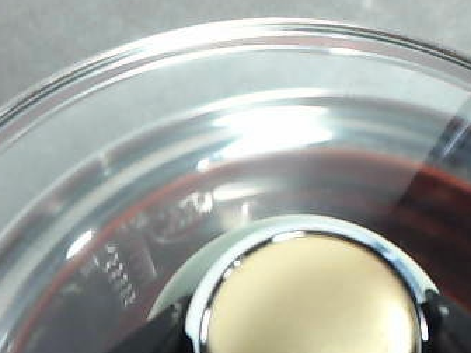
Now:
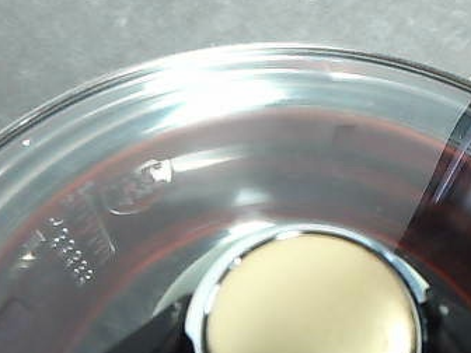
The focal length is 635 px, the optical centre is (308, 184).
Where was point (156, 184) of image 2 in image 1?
[198, 214]
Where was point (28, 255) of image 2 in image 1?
[84, 279]
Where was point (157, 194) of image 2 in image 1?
[198, 223]
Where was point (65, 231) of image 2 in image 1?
[115, 257]
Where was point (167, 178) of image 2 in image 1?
[208, 210]
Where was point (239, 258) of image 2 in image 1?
moved
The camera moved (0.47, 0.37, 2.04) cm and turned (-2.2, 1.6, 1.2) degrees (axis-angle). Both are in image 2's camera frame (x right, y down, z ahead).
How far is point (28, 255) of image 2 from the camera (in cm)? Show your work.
In image 1: (84, 279)
Lens distortion: small
Without the rotation = (84, 279) rotated by (2.2, -1.6, -1.2) degrees = (67, 260)
Parallax in x = 67 − 28 = 39 px
Pixels from centre = 67 − 308 = -241 px
Depth = (focal length × move right − pixels from centre × move ahead) / parallax = (635 × 0.47 − (-241) × 2.04) / 39 = (298.45 − (-491.64)) / 39 = 790.09 / 39 = 20.3 cm
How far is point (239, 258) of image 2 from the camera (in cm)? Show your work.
In image 1: it moved, so can't triangulate
Estimated depth ≈ 11.8 cm
